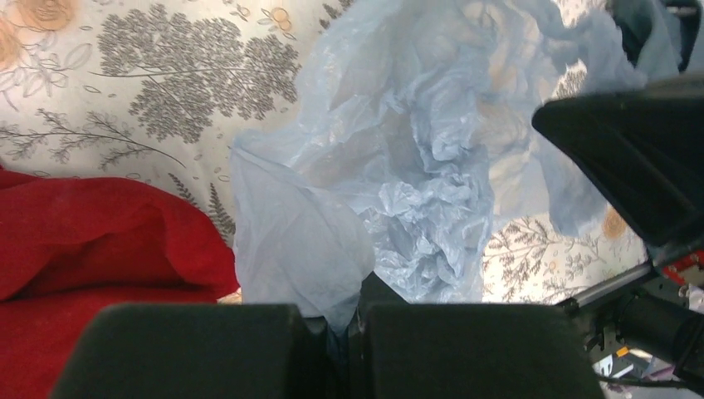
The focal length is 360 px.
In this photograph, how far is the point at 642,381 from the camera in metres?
0.431

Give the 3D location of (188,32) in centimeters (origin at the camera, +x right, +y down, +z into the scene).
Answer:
(-11.2, -11.5, 23.9)

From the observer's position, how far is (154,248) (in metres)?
0.237

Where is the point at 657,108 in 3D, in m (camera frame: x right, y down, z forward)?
(0.114, -0.036, 0.132)

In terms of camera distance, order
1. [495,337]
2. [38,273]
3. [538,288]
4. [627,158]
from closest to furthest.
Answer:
[495,337]
[627,158]
[38,273]
[538,288]

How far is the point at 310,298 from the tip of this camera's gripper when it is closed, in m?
0.062

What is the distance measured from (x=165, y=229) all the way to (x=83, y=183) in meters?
0.050

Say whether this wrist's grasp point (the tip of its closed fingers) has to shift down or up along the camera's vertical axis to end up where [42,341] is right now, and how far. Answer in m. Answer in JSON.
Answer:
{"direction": "down", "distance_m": 0.063}

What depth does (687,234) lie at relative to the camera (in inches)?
5.53

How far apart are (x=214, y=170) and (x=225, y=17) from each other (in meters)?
0.106

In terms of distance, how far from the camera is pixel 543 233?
1.192ft

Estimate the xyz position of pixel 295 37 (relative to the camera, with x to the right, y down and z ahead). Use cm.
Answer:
(-4.3, -12.2, 26.2)

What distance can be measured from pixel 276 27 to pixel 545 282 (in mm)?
353

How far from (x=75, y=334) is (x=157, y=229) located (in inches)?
3.07

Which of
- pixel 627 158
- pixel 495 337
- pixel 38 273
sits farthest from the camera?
pixel 38 273

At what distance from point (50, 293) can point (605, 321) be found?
51.0 centimetres

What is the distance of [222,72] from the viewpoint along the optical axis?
0.249 m

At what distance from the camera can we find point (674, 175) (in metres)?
0.140

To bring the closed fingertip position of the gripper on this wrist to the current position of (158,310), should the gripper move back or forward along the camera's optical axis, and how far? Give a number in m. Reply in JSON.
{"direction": "back", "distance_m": 0.116}

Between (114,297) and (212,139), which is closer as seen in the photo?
(114,297)

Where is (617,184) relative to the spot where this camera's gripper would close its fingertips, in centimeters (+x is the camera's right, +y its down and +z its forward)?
(12.1, -2.7, 1.1)

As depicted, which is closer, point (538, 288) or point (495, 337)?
point (495, 337)

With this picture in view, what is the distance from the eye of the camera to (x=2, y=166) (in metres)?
0.214

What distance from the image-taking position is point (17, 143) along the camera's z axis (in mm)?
218

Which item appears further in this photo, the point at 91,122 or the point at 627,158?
the point at 91,122

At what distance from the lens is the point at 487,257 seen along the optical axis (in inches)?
13.59

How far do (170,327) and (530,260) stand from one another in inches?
15.28
